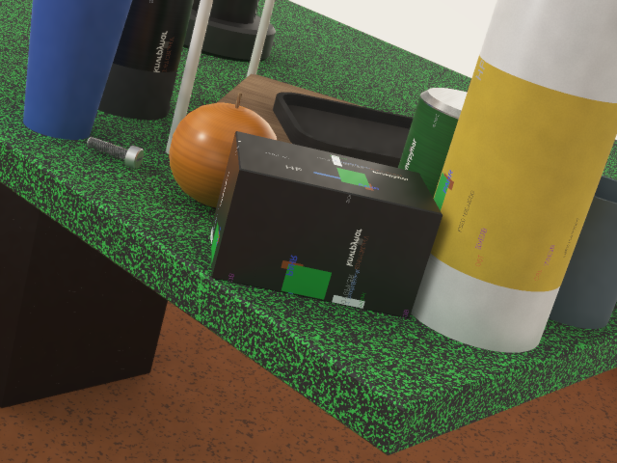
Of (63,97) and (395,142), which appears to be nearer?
(63,97)

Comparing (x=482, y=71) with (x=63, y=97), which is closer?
(x=482, y=71)

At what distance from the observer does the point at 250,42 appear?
3.881ft

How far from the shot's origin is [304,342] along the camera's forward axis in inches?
23.92

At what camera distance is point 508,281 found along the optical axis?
25.38 inches

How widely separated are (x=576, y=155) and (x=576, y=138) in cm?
1.0

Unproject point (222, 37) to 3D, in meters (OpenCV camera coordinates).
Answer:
(-0.089, -0.199, 1.169)

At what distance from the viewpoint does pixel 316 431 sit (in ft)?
7.978

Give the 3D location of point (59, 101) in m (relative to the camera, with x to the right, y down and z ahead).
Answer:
(-0.174, -0.091, 0.796)

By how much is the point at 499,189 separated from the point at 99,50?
313 mm

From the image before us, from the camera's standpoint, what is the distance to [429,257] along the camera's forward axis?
66.7cm

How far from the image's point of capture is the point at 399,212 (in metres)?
0.646

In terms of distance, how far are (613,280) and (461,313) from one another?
0.128 metres

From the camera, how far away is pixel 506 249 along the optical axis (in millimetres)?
638

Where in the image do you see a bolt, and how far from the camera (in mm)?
(128, 156), 782 mm

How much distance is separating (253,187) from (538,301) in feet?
0.582

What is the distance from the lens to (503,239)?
2.089 feet

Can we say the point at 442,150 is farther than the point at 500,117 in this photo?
Yes
